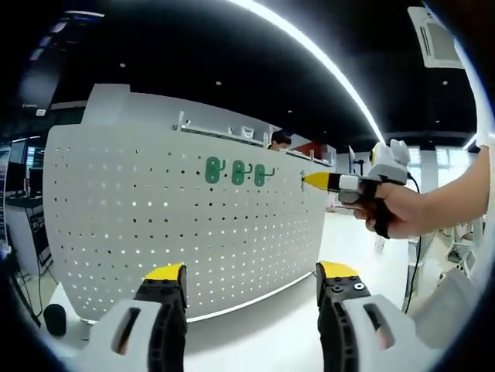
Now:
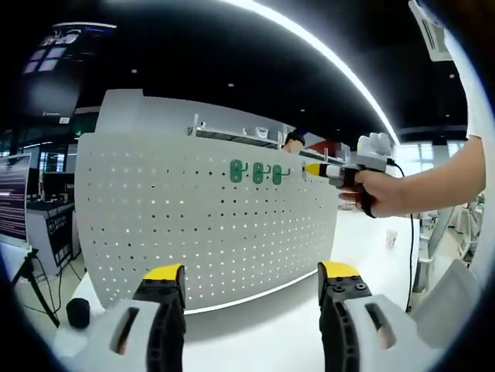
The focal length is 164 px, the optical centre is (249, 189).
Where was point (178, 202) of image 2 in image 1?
[161, 204]
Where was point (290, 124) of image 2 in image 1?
[276, 125]
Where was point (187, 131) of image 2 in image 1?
[172, 128]
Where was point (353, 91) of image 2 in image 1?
[343, 95]
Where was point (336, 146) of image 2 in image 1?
[322, 148]
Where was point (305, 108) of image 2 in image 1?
[292, 110]
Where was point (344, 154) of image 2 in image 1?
[330, 156]
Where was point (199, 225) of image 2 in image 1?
[185, 230]
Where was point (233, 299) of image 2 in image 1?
[219, 309]
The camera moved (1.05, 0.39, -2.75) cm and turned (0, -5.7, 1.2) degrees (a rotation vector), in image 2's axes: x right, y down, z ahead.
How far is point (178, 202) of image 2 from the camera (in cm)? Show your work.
Match in image 1: (161, 204)
Lens distortion: too large to triangulate
Depth by eye: about 26.5 cm
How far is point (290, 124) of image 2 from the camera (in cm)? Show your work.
Match in image 1: (276, 125)
Lens distortion: too large to triangulate
Depth by eye: about 361.1 cm
